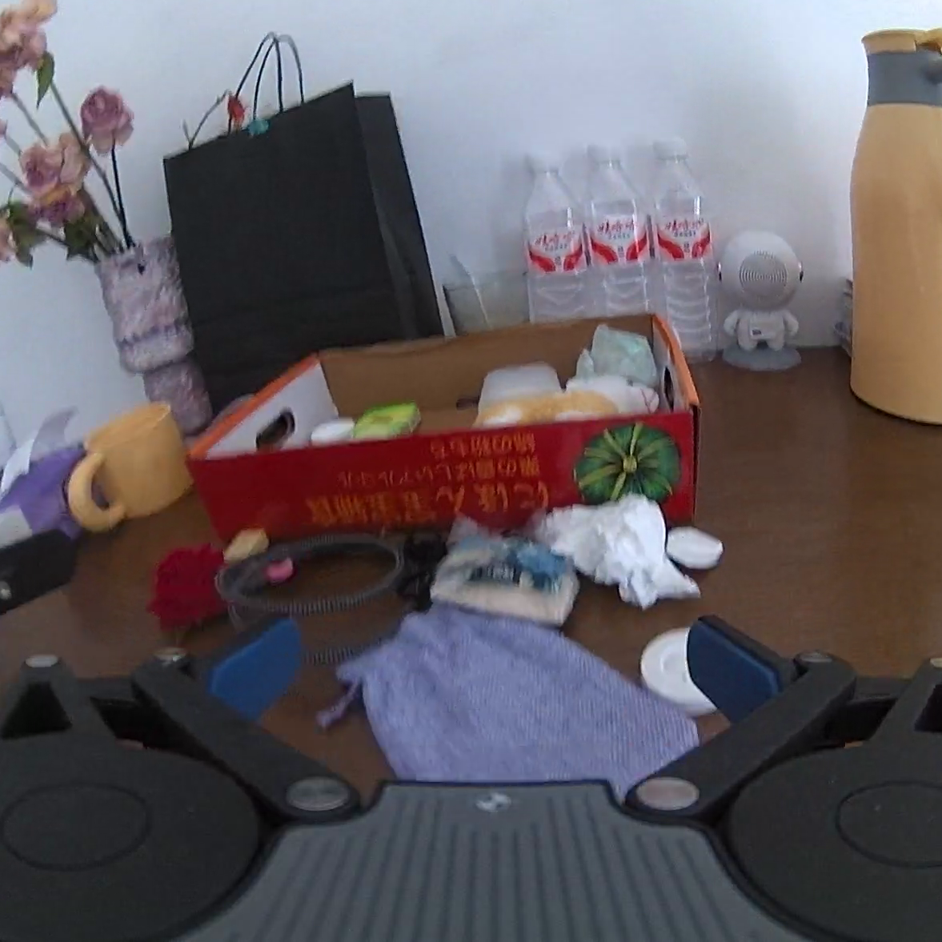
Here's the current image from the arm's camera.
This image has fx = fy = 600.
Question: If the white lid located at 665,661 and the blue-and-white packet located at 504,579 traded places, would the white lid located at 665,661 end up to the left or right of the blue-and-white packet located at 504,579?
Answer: left

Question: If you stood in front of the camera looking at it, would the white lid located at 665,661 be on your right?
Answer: no

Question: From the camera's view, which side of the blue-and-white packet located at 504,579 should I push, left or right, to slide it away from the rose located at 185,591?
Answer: left

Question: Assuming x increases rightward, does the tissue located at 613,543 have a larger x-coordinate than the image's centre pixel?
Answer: yes

